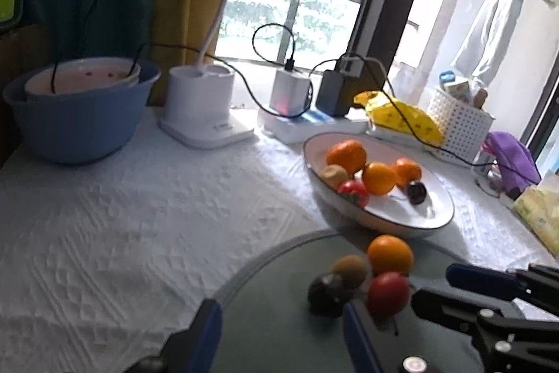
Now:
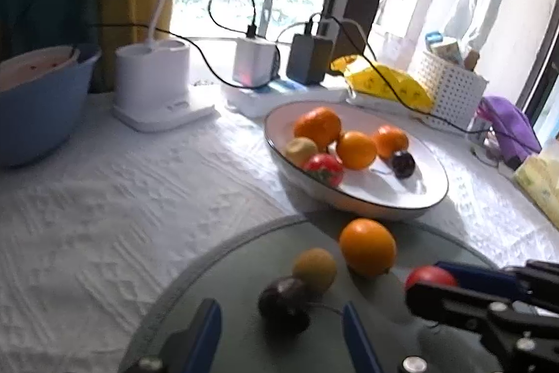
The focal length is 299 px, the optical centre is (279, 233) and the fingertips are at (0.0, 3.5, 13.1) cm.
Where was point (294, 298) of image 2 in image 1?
[338, 289]
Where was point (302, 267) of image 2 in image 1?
[341, 267]
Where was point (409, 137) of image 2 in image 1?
[422, 168]
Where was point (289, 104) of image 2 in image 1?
[322, 134]
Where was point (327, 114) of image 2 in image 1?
[356, 146]
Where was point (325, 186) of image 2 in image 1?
[355, 206]
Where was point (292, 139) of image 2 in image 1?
[325, 165]
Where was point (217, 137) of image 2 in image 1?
[259, 159]
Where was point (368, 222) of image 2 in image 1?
[390, 237]
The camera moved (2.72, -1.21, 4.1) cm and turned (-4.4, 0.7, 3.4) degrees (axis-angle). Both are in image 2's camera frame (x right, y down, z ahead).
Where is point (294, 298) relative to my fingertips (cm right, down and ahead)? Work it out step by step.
In image 1: (338, 289)
Lens distortion: small
Corrected for the turn = (338, 289) rotated by (4.4, -0.7, -3.4) degrees = (336, 262)
Disparity in x = 336 − 294 = 42 px
Pixels from centre = 336 − 279 = 57 px
Depth = (focal length × move right − pixels from centre × move ahead) / disparity = (299 × 2.72 − 57 × 4.1) / 42 = (813.28 − 233.7) / 42 = 579.58 / 42 = 13.8 cm
Right of the camera = (x − centre x) × depth / focal length = (294 − 279) × 13.8 / 299 = 0.7 cm
Down from the camera = (y − centre y) × depth / focal length = (298 − 233) × 13.8 / 299 = 3.0 cm
From the fingertips = (right, down, depth) − fingertips = (0.7, 3.0, 13.8) − (0.0, 3.5, 13.1) = (0.7, -0.5, 0.7) cm
Between the fingers? maybe
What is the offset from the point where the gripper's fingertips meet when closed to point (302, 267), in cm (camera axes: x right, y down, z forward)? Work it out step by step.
In image 1: (341, 267)
Lens distortion: small
Corrected for the turn = (341, 267) rotated by (4.4, -0.7, -3.4) degrees = (338, 240)
Disparity in x = 338 − 302 = 36 px
Pixels from centre = 338 − 279 = 59 px
Depth = (focal length × move right − pixels from centre × move ahead) / disparity = (299 × 2.72 − 59 × 4.1) / 36 = (813.28 − 241.9) / 36 = 571.38 / 36 = 15.9 cm
Right of the camera = (x − centre x) × depth / focal length = (302 − 279) × 15.9 / 299 = 1.2 cm
Down from the camera = (y − centre y) × depth / focal length = (267 − 233) × 15.9 / 299 = 1.8 cm
From the fingertips = (right, down, depth) − fingertips = (1.2, 1.8, 15.9) − (0.0, 3.5, 13.1) = (1.2, -1.7, 2.8) cm
Between the fingers? no
